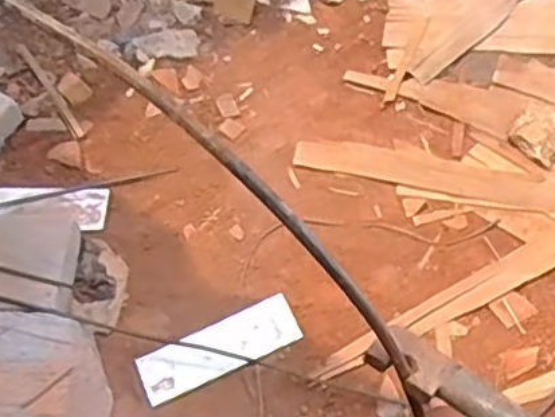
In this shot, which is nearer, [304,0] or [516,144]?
[516,144]

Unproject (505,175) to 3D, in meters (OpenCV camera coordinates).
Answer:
(0.453, -0.066, 1.552)

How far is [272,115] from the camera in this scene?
5.578 ft

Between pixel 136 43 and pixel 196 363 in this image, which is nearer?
pixel 196 363

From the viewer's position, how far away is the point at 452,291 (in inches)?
57.03

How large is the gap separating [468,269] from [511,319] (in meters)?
0.121

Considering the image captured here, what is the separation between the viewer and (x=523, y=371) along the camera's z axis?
1.349 m

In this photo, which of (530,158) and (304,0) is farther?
(304,0)

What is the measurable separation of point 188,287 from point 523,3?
99.0 cm

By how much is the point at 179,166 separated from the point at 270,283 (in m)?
0.331

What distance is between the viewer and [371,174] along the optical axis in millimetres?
1586

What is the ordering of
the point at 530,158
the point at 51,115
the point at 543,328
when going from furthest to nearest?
the point at 51,115, the point at 530,158, the point at 543,328

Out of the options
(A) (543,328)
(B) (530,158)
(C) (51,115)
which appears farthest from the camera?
(C) (51,115)

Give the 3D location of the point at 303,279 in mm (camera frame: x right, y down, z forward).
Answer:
(48, 133, 1489)

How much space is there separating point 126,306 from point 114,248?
132 millimetres

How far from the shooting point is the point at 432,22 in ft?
5.916

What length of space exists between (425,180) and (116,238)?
0.619 metres

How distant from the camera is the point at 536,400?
4.326 ft

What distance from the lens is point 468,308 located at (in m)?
1.423

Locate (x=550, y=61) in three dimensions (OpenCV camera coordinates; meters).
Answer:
(0.587, -0.317, 1.682)

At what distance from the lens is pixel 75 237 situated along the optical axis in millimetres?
1534

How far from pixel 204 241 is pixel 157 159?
0.748ft

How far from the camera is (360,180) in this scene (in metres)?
1.581
